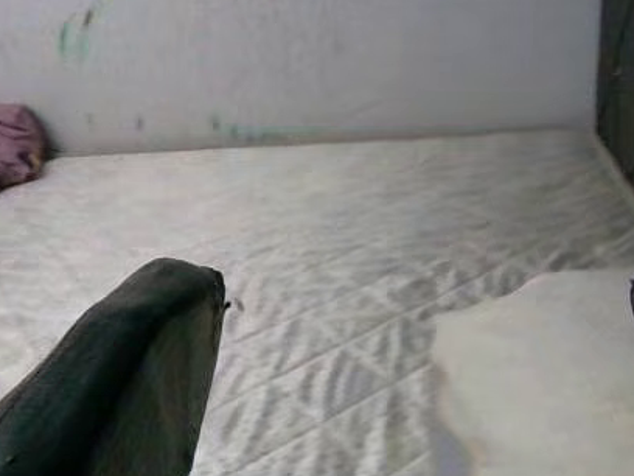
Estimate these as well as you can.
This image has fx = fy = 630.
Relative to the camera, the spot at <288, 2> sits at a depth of 1.299 m.
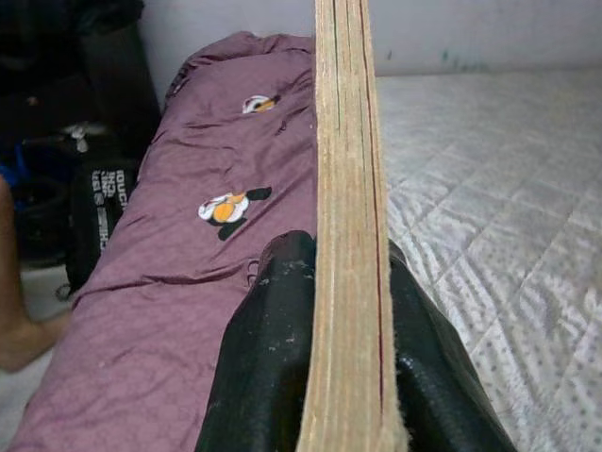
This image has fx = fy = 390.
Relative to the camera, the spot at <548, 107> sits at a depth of 1.017 m.
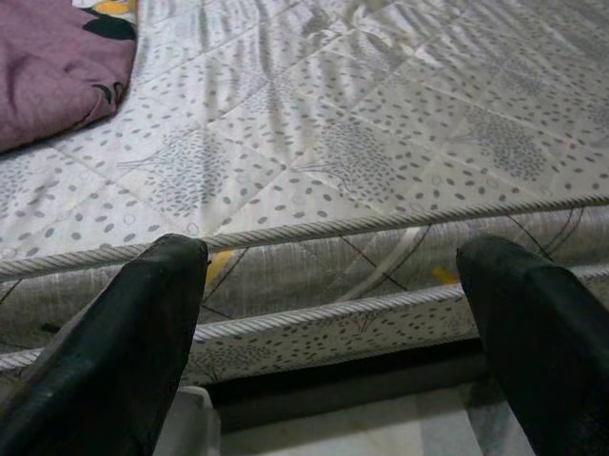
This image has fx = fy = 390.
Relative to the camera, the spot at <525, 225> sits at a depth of 0.321 m.
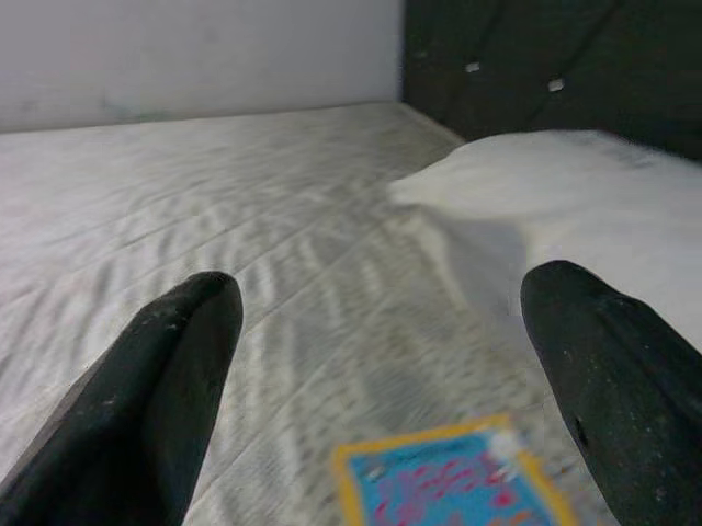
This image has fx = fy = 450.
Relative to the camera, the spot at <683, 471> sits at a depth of 0.057 m.
